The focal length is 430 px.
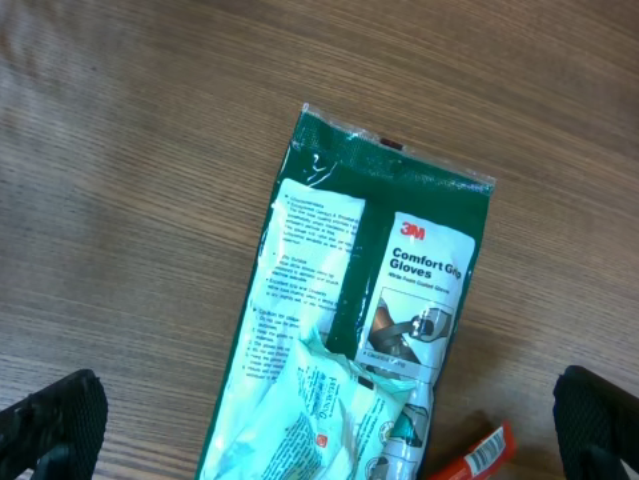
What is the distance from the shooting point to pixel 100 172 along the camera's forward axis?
0.250m

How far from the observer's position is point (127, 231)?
0.820ft

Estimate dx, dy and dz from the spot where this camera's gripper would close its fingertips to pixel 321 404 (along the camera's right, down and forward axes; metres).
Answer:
(-0.001, 0.047, 0.117)

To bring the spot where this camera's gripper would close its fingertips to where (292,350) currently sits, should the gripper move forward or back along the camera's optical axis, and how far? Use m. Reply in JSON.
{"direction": "forward", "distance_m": 0.144}

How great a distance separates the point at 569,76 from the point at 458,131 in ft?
0.331

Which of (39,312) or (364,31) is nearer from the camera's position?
(39,312)

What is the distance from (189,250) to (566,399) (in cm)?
21.2

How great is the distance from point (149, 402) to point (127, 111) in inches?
6.60

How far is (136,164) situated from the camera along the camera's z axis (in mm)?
254

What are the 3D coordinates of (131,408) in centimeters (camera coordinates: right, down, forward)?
(-10.5, 9.4, 24.3)

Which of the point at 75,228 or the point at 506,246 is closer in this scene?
the point at 75,228

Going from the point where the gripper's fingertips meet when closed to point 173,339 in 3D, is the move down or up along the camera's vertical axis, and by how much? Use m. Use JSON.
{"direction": "down", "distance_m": 0.023}

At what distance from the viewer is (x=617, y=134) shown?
1.022 feet

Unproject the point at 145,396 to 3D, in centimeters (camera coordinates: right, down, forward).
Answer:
(-9.8, 8.8, 24.5)

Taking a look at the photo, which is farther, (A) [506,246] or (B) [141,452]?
(A) [506,246]

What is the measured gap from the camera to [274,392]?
23.6 cm

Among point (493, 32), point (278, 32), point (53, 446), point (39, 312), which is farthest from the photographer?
point (493, 32)

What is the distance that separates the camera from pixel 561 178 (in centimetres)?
30.1

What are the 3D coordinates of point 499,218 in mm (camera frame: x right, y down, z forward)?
(123, -15, 290)

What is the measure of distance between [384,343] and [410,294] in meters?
0.033

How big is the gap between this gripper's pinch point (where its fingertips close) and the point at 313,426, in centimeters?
13.0

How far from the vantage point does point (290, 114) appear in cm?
27.2

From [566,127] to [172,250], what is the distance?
11.11 inches

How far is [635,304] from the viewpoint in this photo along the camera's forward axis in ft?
0.994

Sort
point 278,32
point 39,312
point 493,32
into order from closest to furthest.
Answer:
point 39,312 → point 278,32 → point 493,32

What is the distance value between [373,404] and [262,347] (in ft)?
0.222

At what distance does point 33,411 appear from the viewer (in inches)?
2.91
